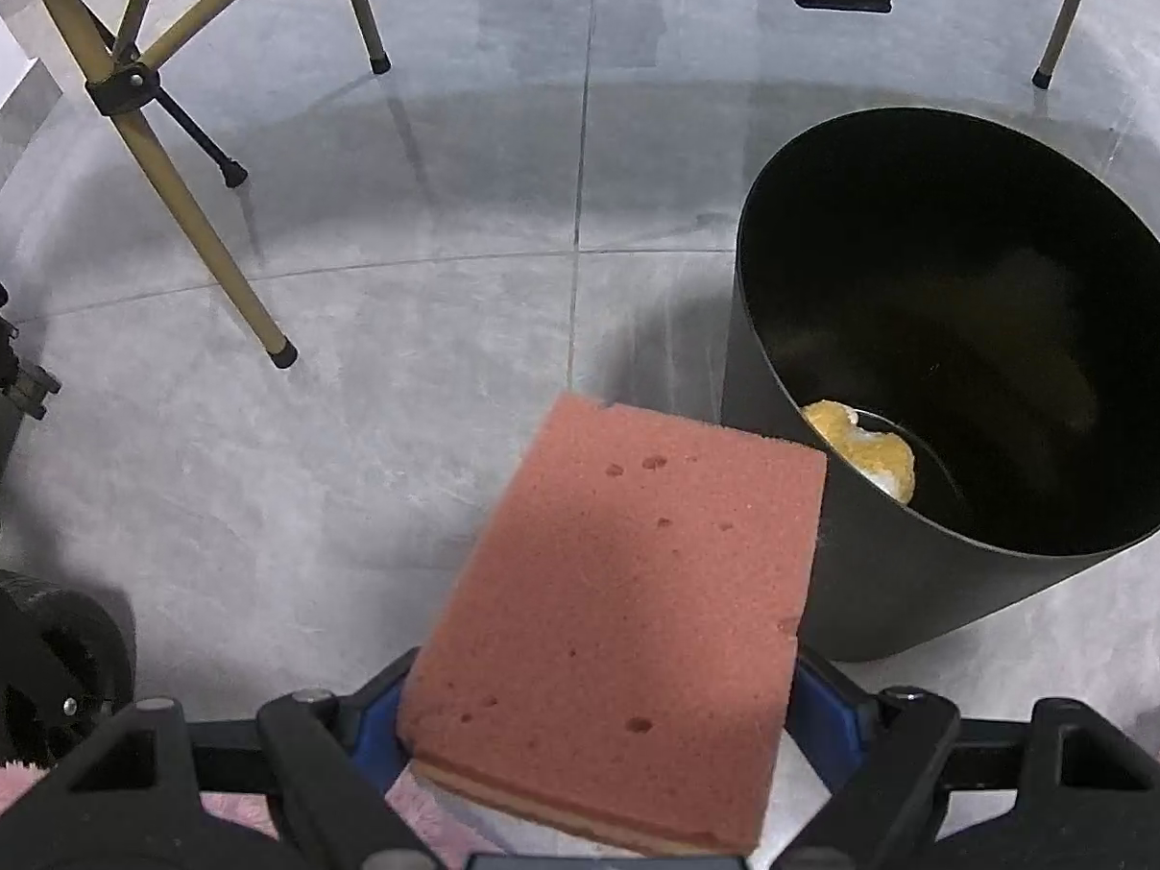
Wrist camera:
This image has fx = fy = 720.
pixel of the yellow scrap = (864, 443)
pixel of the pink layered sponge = (625, 612)
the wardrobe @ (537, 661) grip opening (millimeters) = No wardrobe in this image
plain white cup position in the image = Not in the image
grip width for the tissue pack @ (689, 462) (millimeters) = Not in this picture
